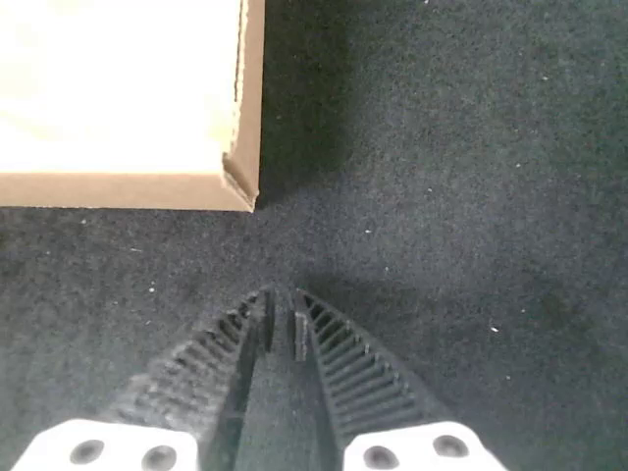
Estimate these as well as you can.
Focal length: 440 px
**How much distance separates the camera from the spot at <186, 193>?**
Around 10.8cm.

**How much distance separates the camera from the spot at <580, 384>?**
Around 13.3cm.

**How much distance separates the camera from the spot at <91, 293>?**
Around 13.4cm.

**How much distance separates the camera from the spot at <219, 257>?**
Around 13.7cm.

